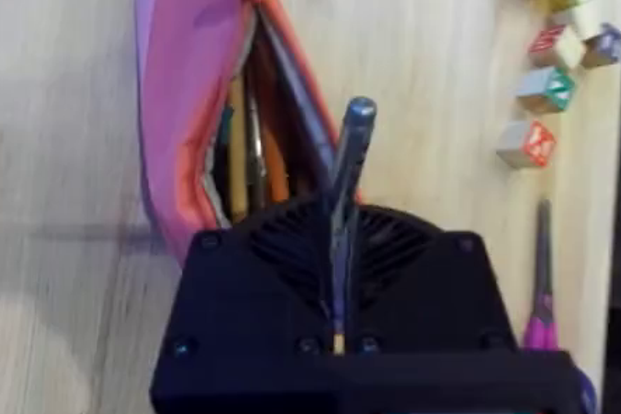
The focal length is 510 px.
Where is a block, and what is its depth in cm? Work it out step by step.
Location: (526, 148)
Edges: (498, 144), (554, 144)
Size in pixels = 554 - 498 = 56 px
Real size ≈ 4.5 cm
Distance from the camera = focal length · real size / size in pixels = 510 · 4.5 / 56 = 41.0 cm
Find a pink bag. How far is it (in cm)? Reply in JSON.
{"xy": [198, 4], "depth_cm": 26.1}
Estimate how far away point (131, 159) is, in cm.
30.1
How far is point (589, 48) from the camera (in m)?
0.471
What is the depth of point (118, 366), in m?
0.296
